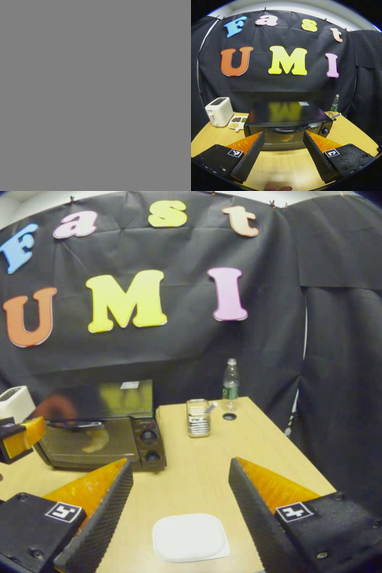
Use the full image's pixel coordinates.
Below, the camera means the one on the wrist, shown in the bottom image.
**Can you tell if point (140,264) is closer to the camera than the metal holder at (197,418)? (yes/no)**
No

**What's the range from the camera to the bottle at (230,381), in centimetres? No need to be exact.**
The depth is 74 cm.

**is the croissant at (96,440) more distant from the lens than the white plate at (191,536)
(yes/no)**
Yes

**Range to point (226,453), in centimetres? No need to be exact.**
I'd estimate 55 cm.

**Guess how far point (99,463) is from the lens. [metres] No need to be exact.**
Around 0.45 m.

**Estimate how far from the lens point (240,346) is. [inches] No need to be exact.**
Estimated at 36 in.

